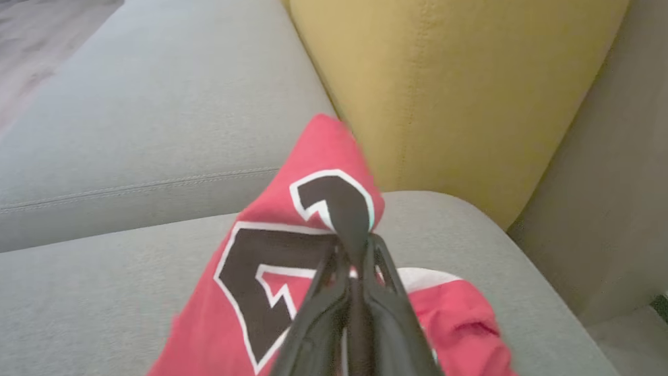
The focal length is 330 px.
What depth would a depth sensor at the camera report for the point at (4, 36)?
A: 1106 mm
B: 2096 mm
=> B: 2096 mm
hey which is further back, the point at (180, 181) or the point at (6, 72)
A: the point at (180, 181)
B: the point at (6, 72)
=> B: the point at (6, 72)
Give me the depth of the point at (441, 96).
A: 419 mm
B: 891 mm
=> A: 419 mm
How far off is the point at (567, 121) from whoever took this picture?
A: 486 mm
B: 249 mm
=> A: 486 mm
How far does the camera sit from the point at (147, 138)?
A: 494 mm
B: 804 mm
C: 2132 mm
D: 1309 mm
=> A: 494 mm
